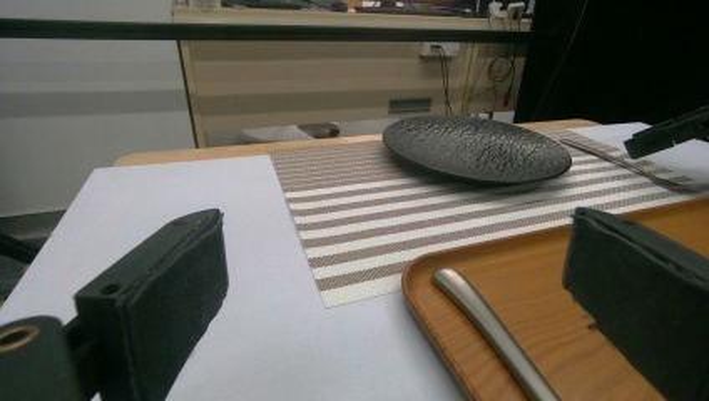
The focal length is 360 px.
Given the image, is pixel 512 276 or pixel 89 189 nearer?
pixel 512 276

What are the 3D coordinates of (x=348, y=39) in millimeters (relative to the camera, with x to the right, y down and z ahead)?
(-21, -482, 1083)

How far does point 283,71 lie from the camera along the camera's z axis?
53.61 inches

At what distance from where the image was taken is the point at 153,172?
0.364 m

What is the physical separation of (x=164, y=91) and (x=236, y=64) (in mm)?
259

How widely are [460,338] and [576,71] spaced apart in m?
1.530

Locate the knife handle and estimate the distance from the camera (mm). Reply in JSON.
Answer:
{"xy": [485, 321], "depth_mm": 196}

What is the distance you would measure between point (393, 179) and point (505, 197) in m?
0.109

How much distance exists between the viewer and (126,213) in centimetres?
29.5

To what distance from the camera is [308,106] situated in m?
1.465

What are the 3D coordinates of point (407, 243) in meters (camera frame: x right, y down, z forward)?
(0.039, 0.032, 0.273)

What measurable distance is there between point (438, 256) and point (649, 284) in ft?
0.572

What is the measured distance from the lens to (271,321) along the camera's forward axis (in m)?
0.202

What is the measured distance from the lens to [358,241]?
27.3 centimetres

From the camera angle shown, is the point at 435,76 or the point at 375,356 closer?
the point at 375,356

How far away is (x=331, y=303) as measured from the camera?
21.6 centimetres

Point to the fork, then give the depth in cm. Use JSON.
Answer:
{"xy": [636, 167], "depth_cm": 42.4}

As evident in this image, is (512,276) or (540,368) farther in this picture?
(512,276)

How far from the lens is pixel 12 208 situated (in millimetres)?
1218

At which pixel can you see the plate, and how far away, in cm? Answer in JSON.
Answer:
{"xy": [477, 149], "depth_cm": 43.7}
